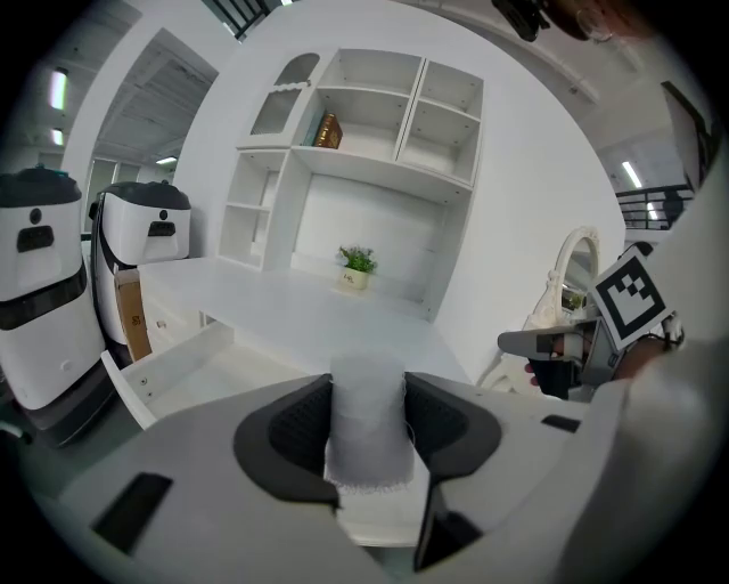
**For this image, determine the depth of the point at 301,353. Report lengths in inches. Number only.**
10.8

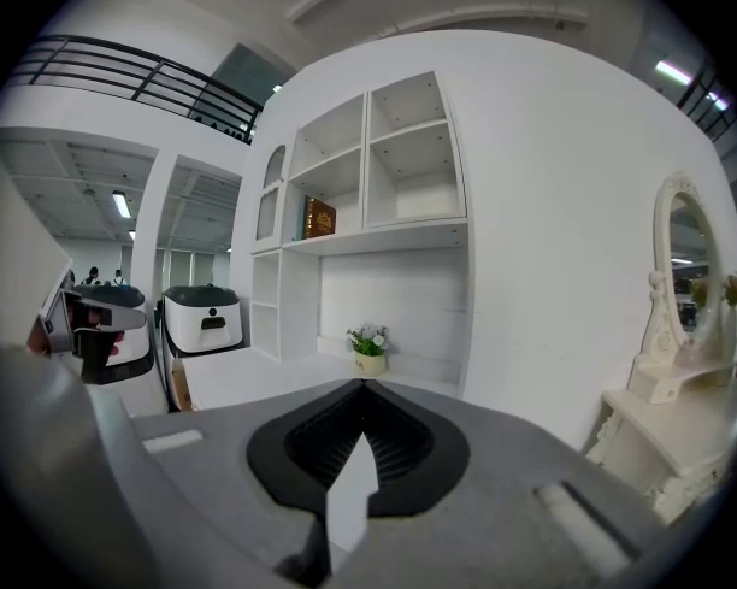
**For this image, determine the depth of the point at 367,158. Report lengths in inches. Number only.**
19.8

